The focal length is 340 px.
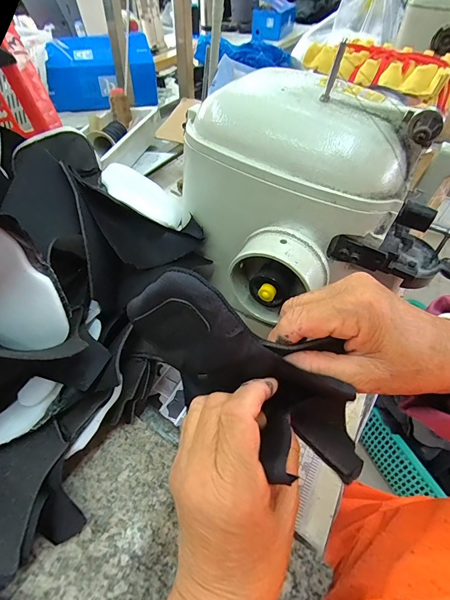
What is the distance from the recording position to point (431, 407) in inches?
8.55

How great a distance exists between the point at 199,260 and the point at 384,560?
29.8 centimetres

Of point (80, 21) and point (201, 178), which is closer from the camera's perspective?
point (201, 178)

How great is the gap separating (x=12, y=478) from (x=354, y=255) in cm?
34.5

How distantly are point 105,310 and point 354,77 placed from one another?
64.9cm

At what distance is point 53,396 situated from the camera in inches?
11.44

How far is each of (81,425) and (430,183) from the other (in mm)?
401

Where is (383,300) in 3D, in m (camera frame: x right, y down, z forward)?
(0.089, 0.000, 0.189)

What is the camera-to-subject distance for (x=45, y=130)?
457 millimetres

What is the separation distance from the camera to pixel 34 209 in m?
0.284

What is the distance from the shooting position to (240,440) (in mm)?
167

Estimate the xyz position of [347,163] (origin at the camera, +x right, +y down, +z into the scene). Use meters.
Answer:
(0.100, -0.111, 0.274)

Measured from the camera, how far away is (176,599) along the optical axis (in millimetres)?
180

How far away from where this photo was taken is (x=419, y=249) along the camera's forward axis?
0.361 metres

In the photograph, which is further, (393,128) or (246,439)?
(393,128)

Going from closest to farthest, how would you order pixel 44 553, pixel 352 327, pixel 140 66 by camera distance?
pixel 352 327 → pixel 44 553 → pixel 140 66

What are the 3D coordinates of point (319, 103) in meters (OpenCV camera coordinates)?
(0.083, -0.173, 0.297)

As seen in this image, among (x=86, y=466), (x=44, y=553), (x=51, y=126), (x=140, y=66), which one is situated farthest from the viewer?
(x=140, y=66)

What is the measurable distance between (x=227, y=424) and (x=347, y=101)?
29.2 cm

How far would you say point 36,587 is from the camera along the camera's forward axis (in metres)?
0.257

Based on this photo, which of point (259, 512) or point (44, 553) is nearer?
point (259, 512)

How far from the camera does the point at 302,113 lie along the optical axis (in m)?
0.292

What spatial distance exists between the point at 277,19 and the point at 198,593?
6.038ft
